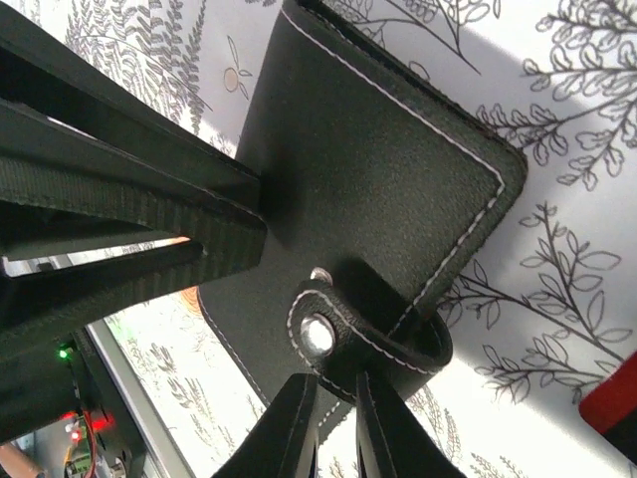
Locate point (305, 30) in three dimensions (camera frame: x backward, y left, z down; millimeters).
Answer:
(-97, 3, -47)

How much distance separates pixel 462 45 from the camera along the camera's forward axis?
88mm

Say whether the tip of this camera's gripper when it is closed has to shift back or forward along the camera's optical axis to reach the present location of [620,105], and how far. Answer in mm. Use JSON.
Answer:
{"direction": "back", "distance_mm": 25}

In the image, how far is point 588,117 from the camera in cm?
7.4

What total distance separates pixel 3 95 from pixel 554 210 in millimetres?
121

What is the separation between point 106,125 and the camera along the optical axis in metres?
0.104

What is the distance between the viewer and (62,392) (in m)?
0.312

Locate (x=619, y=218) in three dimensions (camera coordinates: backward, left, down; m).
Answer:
(-0.073, -0.053, -0.004)

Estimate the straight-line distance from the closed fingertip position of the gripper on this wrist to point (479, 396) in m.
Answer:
0.034

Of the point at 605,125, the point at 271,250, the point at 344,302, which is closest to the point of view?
the point at 605,125

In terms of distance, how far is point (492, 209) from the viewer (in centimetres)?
7.5

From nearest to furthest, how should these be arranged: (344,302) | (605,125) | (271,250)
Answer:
(605,125), (344,302), (271,250)

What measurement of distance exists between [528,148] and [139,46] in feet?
0.575

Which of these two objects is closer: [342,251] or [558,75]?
[558,75]

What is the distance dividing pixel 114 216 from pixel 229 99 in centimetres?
7.5

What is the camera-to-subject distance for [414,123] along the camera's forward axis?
82 millimetres

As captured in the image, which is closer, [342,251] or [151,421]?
[342,251]

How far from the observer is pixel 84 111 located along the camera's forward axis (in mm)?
101

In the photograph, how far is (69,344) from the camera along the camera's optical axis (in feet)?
1.074

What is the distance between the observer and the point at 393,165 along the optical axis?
87 mm

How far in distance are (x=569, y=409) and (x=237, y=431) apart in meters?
0.150

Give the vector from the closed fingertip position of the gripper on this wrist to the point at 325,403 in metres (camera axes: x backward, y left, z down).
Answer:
(-0.018, 0.003, 0.009)

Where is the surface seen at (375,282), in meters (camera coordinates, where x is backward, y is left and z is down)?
(-0.094, -0.013, 0.010)

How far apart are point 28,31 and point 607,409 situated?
0.487ft

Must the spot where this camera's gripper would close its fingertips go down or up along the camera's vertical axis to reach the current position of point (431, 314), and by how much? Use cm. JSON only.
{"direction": "up", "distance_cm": 1.9}

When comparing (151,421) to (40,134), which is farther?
(151,421)

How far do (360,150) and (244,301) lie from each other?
0.065m
